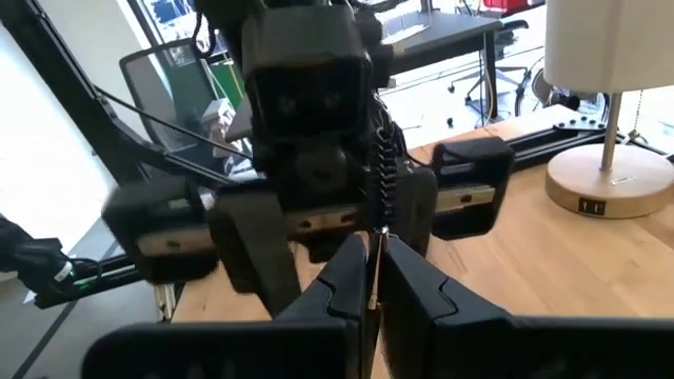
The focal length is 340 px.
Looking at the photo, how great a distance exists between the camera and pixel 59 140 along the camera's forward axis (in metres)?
2.624

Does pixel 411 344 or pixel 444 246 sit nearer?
pixel 411 344

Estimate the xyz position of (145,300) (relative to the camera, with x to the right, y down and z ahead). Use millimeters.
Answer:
(-1107, 618, 1887)

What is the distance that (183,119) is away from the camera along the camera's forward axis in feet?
6.604

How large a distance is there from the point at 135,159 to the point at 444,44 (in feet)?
2.461

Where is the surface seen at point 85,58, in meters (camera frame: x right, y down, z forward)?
(-1.839, -0.932, 2.401)

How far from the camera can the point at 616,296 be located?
344 mm

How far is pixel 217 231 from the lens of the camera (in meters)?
0.138

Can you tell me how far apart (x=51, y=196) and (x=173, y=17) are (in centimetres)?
167.5

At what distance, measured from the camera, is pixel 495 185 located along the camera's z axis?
168 millimetres

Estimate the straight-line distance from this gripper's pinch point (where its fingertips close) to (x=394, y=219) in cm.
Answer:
3.9

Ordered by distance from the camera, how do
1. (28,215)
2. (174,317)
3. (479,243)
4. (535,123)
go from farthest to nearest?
(28,215)
(535,123)
(174,317)
(479,243)

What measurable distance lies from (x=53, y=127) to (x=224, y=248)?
3319 mm

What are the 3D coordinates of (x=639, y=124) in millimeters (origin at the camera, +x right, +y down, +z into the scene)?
(485, -107, 556)

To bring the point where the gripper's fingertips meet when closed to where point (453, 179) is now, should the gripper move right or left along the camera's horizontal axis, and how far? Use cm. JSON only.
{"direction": "right", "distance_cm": 4.5}

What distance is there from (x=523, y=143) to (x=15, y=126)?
3132 mm

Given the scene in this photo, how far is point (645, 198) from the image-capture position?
1.341 ft

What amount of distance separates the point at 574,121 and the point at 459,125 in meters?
2.092

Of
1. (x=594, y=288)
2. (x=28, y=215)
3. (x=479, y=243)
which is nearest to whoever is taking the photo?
(x=594, y=288)

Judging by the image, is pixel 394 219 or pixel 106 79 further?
pixel 106 79

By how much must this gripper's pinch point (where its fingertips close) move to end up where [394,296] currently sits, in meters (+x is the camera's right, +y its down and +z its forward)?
(0.001, 0.007, -0.029)

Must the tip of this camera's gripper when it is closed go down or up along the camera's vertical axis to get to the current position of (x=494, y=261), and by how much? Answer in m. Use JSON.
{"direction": "down", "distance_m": 0.071}

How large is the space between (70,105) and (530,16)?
10.393ft

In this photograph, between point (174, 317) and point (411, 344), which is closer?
point (411, 344)

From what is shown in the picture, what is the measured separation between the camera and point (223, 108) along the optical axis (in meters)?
1.755

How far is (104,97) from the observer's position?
0.454 metres

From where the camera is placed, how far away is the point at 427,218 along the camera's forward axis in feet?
0.506
